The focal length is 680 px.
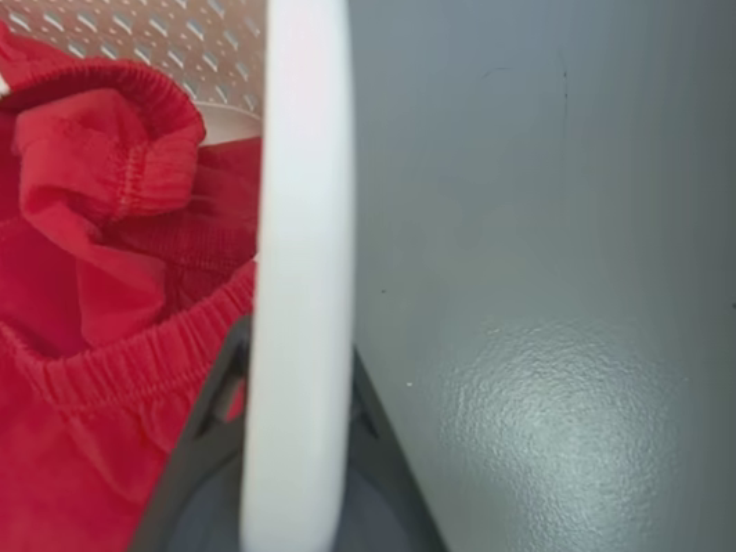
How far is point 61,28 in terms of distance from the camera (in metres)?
0.189

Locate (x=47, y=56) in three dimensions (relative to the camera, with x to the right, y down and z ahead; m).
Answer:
(-0.091, -0.063, 0.181)

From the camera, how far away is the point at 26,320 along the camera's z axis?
0.566 ft

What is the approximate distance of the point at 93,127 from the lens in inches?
6.56

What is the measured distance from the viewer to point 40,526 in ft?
0.560

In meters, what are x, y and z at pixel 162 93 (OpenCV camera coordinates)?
(-0.057, -0.051, 0.181)

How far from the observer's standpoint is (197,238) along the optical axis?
18.4 cm

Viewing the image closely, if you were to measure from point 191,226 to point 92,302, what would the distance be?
34 mm

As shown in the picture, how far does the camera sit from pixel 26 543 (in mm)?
169

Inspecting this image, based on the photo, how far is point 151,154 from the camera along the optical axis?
0.565 feet

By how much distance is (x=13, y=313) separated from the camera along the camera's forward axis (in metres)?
0.172

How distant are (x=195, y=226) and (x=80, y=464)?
7.2 cm

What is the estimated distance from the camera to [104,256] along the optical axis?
0.164m

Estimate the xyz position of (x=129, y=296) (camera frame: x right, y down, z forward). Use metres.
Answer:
(-0.062, 0.005, 0.169)
